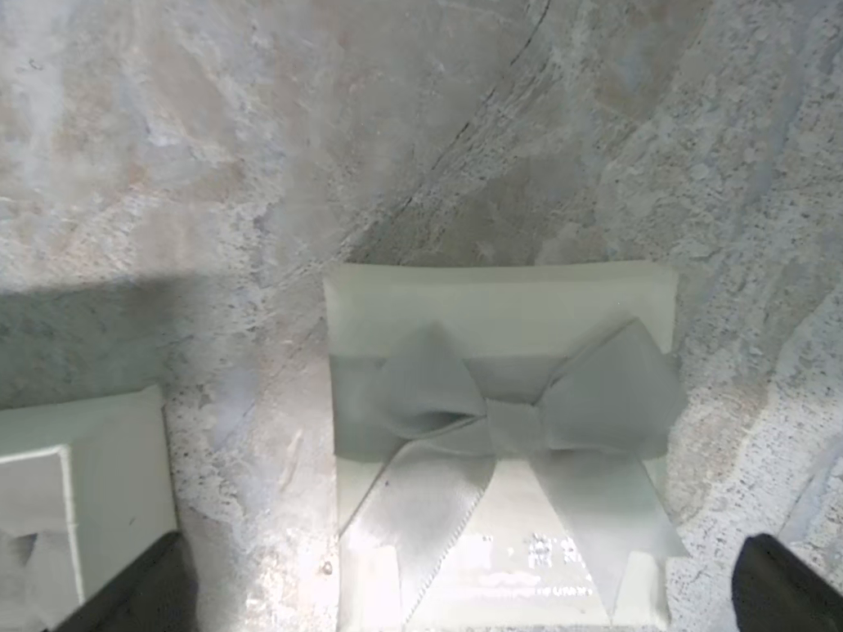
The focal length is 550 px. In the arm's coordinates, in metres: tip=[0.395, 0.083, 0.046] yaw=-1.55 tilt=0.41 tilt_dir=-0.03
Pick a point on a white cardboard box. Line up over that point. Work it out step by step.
White cardboard box: at (108, 425)
Going straight down, the gripper lands at: (456, 458)
Gap right in the picture ≈ -0.073 m
Gap up in the picture ≈ 0.016 m
Picture right, in the arm's axes = (cos(yaw), sin(yaw)) = (cos(-1.55), sin(-1.55)) = (0.021, -1.000)
Picture up, in the arm's axes = (-sin(yaw), cos(yaw)) = (1.000, 0.021)
Move = gap right × picture right + gap up × picture up = -0.073 × (0.021, -1.000) + 0.016 × (1.000, 0.021) = (0.014, 0.073) m
Target = tip + move = (0.395, 0.083) + (0.014, 0.073) = (0.409, 0.156) m
Length of the move = √(0.014² + 0.073²) = 0.074 m
Lined up before moving (within 0.02 m)? 0.074 ≥ 0.02, so no
